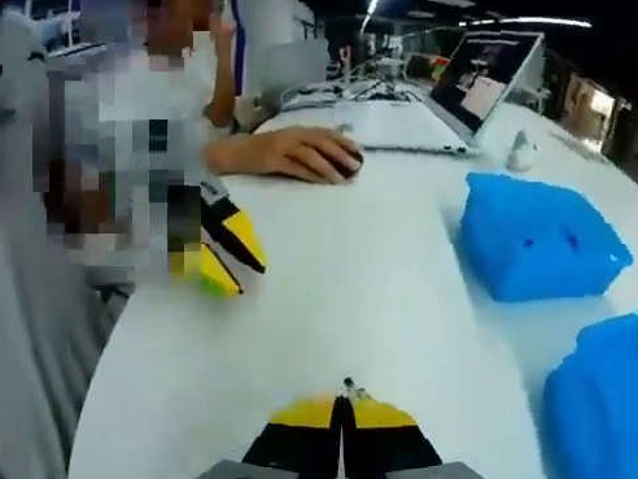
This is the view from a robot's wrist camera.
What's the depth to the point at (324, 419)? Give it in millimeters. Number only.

80

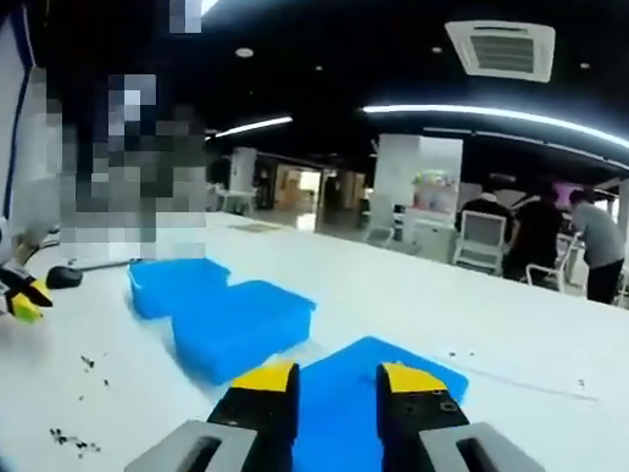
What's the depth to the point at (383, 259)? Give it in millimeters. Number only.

828

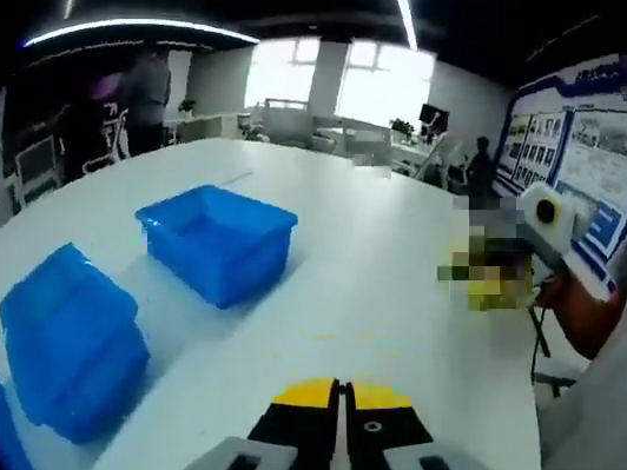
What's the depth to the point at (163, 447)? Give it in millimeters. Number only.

91

